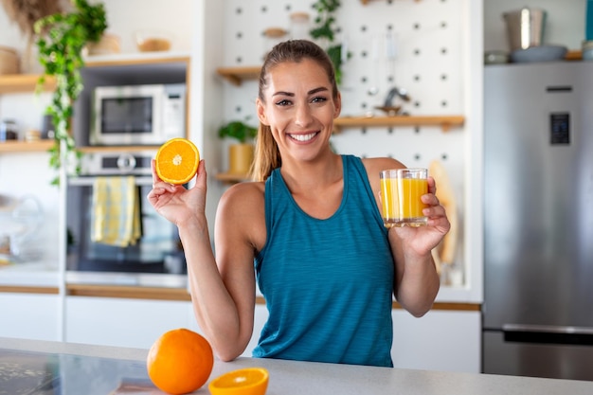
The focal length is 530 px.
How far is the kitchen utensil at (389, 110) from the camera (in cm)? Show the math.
Endpoints: (374, 108), (401, 109)
Actual span ≈ 14.0 cm
Span in pixels = √((401 − 374)² + (109 − 108)²) = 27 px
Depth = focal length × actual span / span in pixels = 530 × 14.0 / 27 = 274.8 cm
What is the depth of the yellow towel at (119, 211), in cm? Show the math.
Endpoints: (116, 176), (117, 246)
Actual span ≈ 37.2 cm
Span in pixels = √((117 − 116)² + (246 − 176)²) = 70 px
Depth = focal length × actual span / span in pixels = 530 × 37.2 / 70 = 281.7 cm
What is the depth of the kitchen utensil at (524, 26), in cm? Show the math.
Endpoints: (501, 14), (546, 14)
Actual span ≈ 22.7 cm
Span in pixels = 546 − 501 = 45 px
Depth = focal length × actual span / span in pixels = 530 × 22.7 / 45 = 267.4 cm
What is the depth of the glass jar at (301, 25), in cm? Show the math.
Endpoints: (299, 11), (299, 39)
Actual span ≈ 15.9 cm
Span in pixels = 39 − 11 = 28 px
Depth = focal length × actual span / span in pixels = 530 × 15.9 / 28 = 301.0 cm
